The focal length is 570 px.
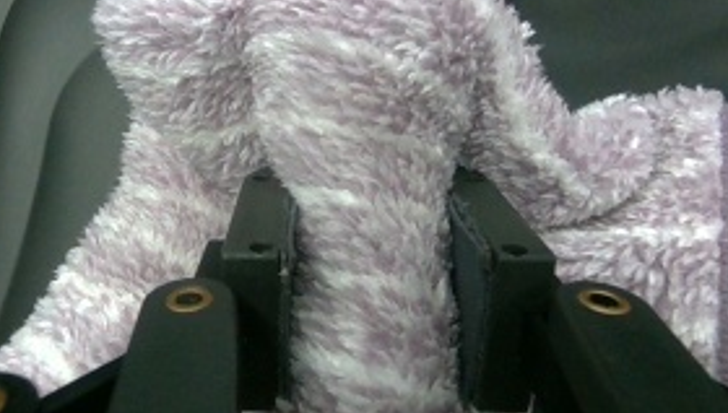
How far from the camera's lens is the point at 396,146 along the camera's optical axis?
0.298ft

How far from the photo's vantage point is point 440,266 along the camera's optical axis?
91 mm

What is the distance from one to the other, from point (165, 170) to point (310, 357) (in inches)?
1.76

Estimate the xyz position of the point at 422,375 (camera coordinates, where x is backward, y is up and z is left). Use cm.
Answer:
(-8.4, -2.4, -0.8)

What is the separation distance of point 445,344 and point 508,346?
0.010m

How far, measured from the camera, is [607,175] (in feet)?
0.371

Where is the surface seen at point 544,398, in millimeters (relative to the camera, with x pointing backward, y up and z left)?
(-74, -24, -22)

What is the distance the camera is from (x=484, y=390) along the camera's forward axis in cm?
8.2

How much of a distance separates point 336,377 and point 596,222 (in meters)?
0.062

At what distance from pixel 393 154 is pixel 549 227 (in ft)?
0.137

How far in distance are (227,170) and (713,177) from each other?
0.308 feet

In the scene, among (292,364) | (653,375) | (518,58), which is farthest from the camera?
(518,58)

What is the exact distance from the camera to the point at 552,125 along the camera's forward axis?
0.110m

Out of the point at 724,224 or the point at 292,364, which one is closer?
the point at 292,364

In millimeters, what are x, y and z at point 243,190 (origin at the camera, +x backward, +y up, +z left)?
(-93, 3, 20)

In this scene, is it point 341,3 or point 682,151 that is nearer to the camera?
point 341,3

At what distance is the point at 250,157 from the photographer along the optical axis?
100mm

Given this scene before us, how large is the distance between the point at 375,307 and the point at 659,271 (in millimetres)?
55

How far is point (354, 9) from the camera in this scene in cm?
8.9

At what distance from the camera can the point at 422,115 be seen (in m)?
0.092

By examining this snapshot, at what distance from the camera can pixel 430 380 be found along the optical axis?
0.278 feet

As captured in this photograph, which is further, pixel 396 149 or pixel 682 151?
pixel 682 151

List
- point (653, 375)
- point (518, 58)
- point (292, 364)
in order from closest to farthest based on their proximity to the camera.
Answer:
point (653, 375) → point (292, 364) → point (518, 58)
